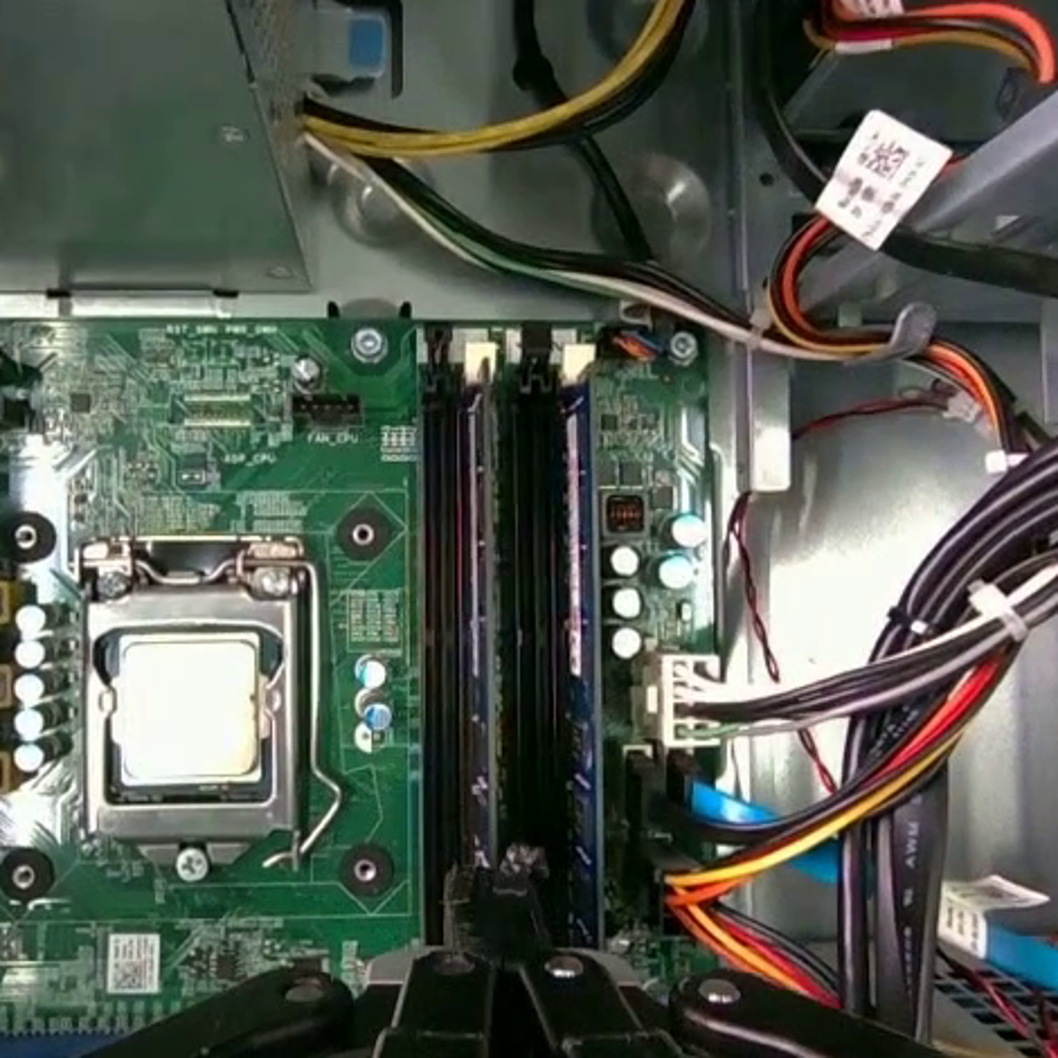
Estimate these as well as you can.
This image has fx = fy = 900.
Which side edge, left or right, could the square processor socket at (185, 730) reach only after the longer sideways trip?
right
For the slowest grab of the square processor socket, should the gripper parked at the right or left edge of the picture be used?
right
